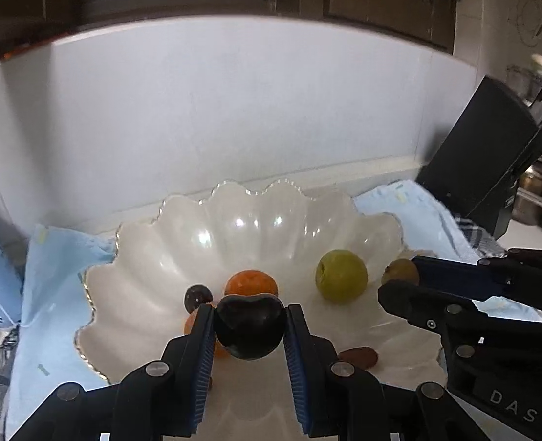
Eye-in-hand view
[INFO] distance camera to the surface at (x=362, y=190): 43.5cm
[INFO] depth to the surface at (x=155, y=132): 26.9cm
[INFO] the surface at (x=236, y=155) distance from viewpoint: 32.9cm
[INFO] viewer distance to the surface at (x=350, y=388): 6.8cm
